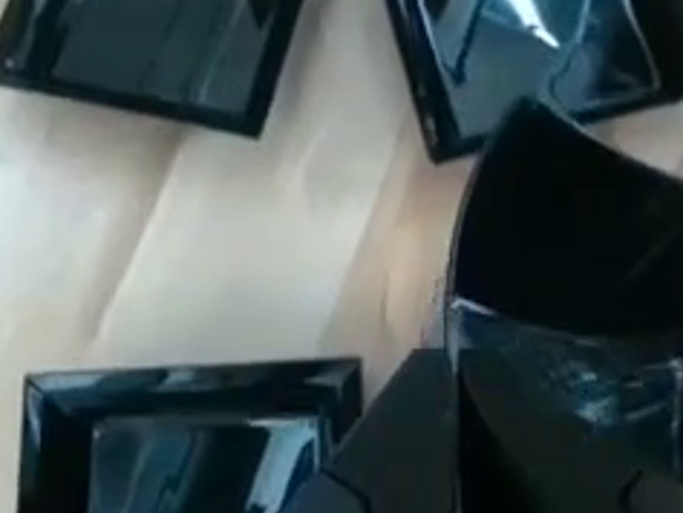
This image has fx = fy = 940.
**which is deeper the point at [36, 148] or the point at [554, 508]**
the point at [36, 148]

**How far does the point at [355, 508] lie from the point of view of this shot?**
about 6.9 cm

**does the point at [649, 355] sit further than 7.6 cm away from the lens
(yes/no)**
yes

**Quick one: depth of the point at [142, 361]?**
about 19.0 cm

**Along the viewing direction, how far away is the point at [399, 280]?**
about 19.1 cm

